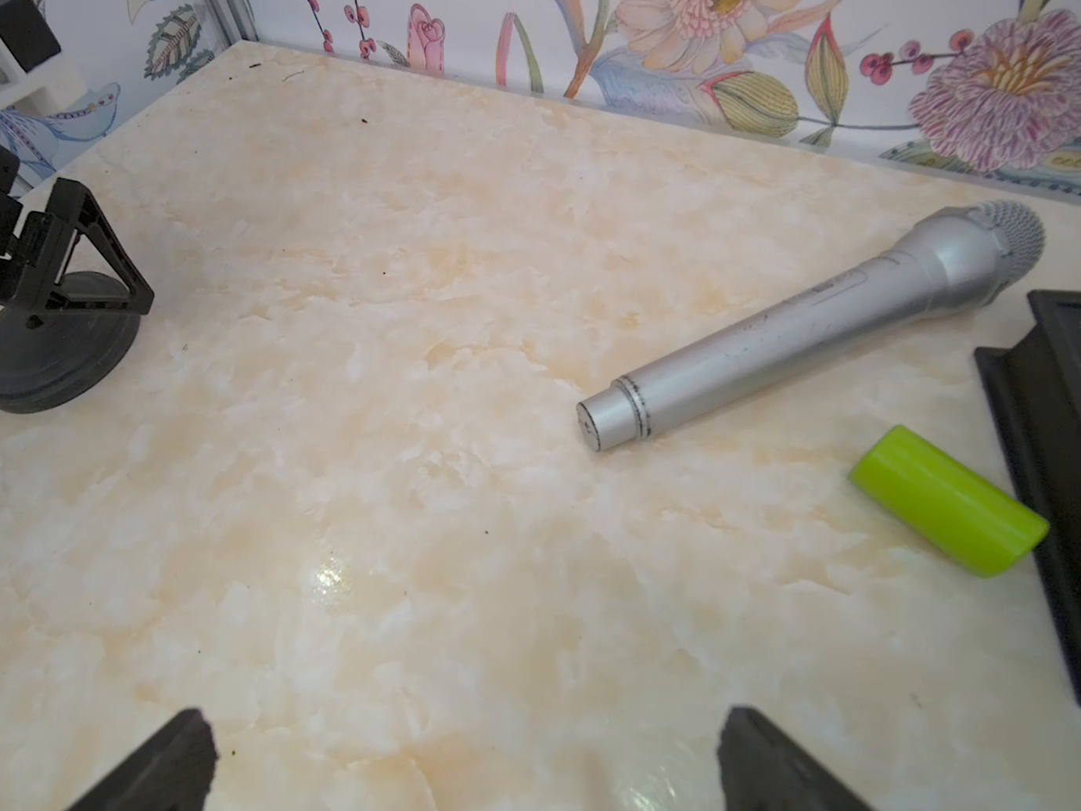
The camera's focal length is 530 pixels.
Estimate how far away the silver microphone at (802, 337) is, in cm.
24.9
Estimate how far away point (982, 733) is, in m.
0.197
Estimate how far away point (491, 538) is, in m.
0.260
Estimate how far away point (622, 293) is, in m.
0.329
